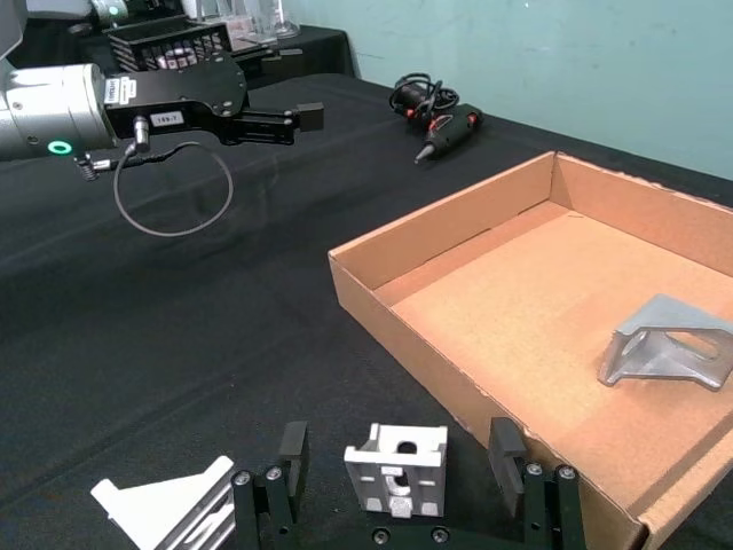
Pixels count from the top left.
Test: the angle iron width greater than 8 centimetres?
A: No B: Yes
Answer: A
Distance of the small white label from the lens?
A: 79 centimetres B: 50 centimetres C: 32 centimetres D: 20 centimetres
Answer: C
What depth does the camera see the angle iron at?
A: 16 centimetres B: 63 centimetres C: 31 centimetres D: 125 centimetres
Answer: A
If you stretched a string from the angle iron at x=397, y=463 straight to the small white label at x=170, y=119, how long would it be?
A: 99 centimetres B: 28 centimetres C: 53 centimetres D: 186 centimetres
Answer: B
